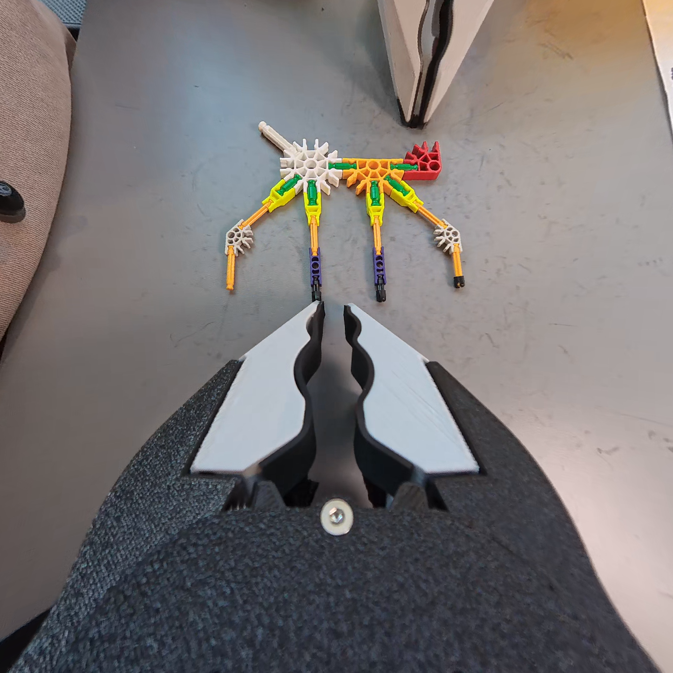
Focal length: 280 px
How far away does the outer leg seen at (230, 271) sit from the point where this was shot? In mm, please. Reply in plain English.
The camera is separated from the outer leg seen at (230, 271) by 154 mm.
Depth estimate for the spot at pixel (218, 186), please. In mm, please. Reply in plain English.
The depth of the spot at pixel (218, 186) is 169 mm.
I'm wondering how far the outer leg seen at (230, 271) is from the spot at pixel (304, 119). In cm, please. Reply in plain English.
The actual distance between the spot at pixel (304, 119) and the outer leg seen at (230, 271) is close to 11.5 cm.
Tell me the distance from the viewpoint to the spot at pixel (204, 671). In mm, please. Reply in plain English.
The range from the camera to the spot at pixel (204, 671) is 36 mm.
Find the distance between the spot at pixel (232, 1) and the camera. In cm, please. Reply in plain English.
The depth of the spot at pixel (232, 1) is 19.9 cm.
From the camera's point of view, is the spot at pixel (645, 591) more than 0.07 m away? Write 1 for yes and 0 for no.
1
